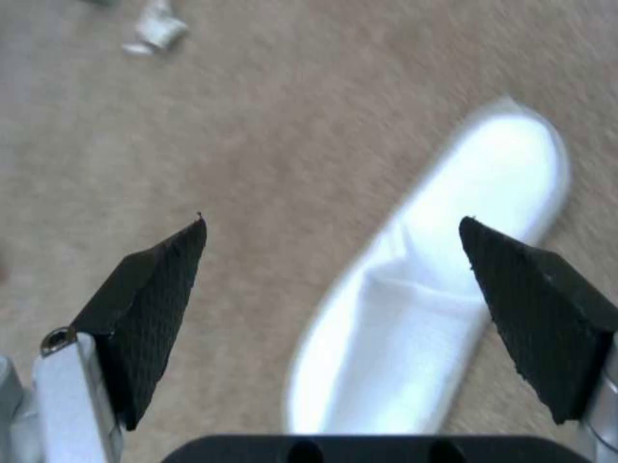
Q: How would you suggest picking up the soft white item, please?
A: Please grip it gently by an edge so that its soft material isn't crushed.
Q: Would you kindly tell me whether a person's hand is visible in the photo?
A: No, there is no hand visible in the photo.
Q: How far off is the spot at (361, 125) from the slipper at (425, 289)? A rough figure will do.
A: Roughly 14 cm
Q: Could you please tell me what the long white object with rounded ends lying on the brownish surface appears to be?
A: It appears to be a white slipper, like the thin kind often found in hotels.
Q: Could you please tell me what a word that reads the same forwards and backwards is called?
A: Such a word is called a palindrome.
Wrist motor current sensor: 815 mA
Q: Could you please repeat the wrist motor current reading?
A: 815 mA
